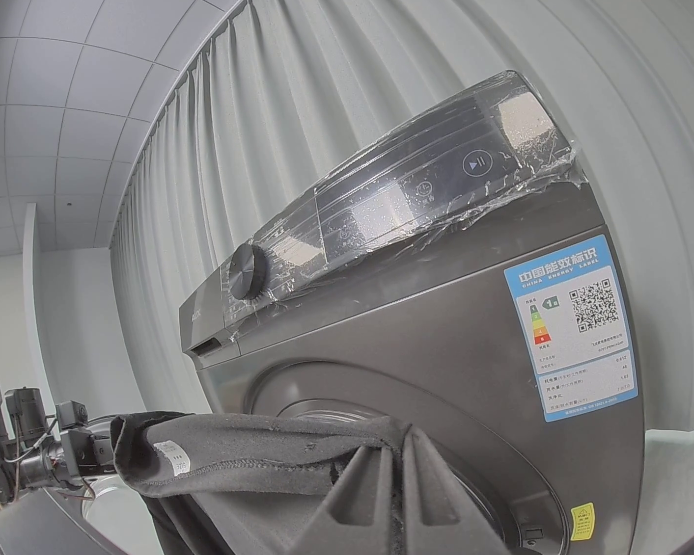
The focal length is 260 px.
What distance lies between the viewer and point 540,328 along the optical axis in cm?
12.6

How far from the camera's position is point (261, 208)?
106.5cm

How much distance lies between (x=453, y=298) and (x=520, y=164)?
9.3cm

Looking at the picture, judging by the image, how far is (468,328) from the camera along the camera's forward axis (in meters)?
0.153

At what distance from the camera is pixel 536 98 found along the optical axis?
11.3 centimetres

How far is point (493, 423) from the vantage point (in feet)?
0.484

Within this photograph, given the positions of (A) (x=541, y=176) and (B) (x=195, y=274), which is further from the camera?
(B) (x=195, y=274)

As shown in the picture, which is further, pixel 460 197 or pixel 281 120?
pixel 281 120

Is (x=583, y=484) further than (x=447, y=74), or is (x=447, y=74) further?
(x=447, y=74)

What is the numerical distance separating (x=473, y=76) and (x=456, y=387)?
0.886 meters

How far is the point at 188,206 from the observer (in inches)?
57.37

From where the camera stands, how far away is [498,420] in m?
0.145

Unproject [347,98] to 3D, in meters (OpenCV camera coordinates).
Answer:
(-0.019, -0.661, 0.843)

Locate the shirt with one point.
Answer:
(245,457)

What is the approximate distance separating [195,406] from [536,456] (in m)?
2.247

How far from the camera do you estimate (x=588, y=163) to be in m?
0.477

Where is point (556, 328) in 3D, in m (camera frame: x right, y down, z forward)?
(0.125, 0.030, 0.120)

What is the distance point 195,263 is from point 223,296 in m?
1.322
